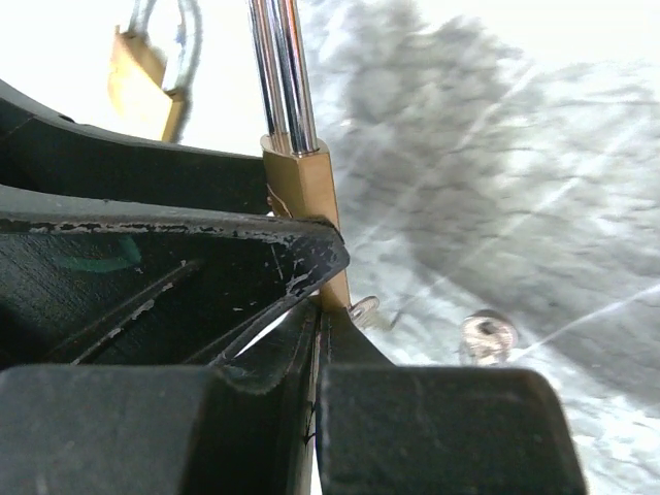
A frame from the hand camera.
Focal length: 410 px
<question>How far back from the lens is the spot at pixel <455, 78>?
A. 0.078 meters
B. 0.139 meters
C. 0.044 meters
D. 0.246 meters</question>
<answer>B.</answer>
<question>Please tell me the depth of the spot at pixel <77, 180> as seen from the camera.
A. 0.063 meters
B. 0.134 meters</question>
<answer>B.</answer>
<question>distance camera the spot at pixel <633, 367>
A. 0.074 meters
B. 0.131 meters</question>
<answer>B.</answer>
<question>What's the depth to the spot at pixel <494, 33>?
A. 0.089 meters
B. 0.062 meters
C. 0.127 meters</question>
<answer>C.</answer>
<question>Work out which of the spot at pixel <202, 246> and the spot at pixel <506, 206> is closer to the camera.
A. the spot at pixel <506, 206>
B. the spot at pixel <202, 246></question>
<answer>B.</answer>
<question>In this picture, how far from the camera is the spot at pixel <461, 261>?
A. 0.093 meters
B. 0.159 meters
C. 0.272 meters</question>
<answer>B.</answer>
